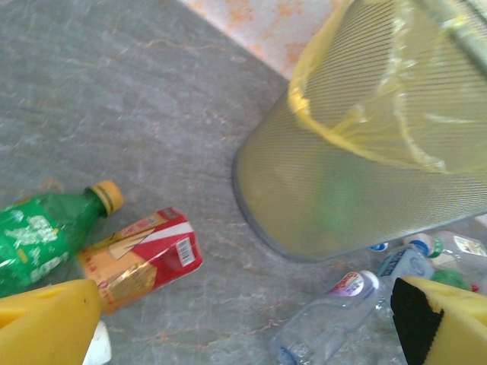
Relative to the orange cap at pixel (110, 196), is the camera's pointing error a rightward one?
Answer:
Yes.
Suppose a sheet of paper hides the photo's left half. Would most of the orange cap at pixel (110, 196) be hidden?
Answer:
Yes.
